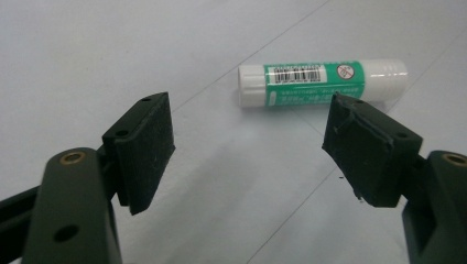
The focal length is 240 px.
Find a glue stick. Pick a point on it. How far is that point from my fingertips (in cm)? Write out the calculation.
Where the fingertips would meet: at (244, 121), depth ~ 10.8 cm
Glue stick: at (291, 84), depth ~ 13.4 cm
Ahead = object depth - fingertip depth = 13.4 - 10.8 = 2.6 cm
Right of the fingertips ~ 2.8 cm
Down from the fingertips ~ -2.2 cm
Distance = sqrt(ahead**2 + right**2 + down**2) = sqrt(2.6**2 + 2.8**2 + (-2.2)**2) = 4.4 cm
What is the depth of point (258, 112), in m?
0.153
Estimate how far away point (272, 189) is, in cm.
13.2
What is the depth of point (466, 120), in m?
0.150
